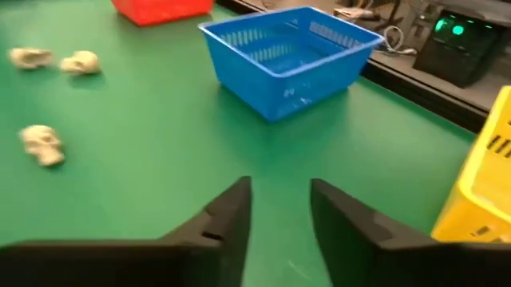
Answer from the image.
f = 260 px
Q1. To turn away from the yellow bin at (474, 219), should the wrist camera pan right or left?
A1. left

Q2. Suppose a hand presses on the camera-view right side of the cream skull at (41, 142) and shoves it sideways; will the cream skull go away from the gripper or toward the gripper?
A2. away from the gripper

